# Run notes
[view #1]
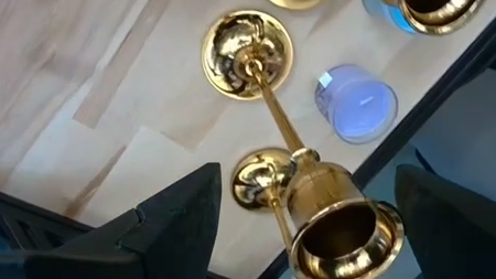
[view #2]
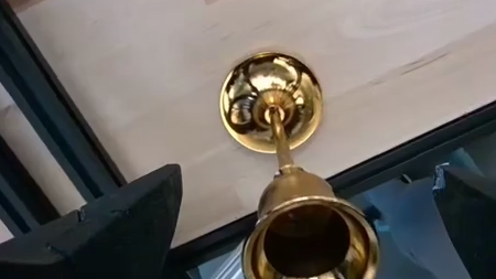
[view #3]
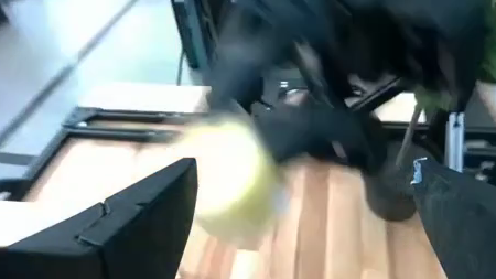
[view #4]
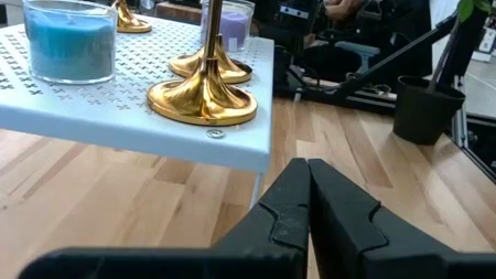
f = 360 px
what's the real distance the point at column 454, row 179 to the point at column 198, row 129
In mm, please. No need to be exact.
448 mm
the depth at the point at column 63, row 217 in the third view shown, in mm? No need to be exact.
441 mm
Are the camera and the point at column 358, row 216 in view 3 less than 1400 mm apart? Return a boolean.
True
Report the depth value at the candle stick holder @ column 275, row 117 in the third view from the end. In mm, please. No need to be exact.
207 mm
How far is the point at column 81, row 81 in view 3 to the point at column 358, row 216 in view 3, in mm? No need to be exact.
2401 mm
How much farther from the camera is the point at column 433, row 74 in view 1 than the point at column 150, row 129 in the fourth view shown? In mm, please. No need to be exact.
114 mm
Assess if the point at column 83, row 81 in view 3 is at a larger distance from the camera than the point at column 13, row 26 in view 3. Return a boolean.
False
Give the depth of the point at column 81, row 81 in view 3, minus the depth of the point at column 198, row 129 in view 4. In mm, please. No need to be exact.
2321 mm
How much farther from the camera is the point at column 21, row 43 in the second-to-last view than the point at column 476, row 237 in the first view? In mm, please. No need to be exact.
2918 mm
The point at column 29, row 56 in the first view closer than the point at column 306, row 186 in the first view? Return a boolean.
False
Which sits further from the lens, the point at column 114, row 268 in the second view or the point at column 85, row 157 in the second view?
The point at column 85, row 157 in the second view
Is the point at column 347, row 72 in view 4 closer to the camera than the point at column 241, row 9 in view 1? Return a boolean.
False
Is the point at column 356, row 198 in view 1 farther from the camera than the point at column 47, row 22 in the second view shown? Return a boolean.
False
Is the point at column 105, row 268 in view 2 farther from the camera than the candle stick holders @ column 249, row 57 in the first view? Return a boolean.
False
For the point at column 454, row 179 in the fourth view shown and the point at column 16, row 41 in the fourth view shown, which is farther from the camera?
The point at column 454, row 179 in the fourth view shown
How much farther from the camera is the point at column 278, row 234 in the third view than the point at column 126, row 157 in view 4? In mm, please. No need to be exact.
149 mm
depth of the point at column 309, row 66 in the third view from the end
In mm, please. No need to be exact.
229 mm
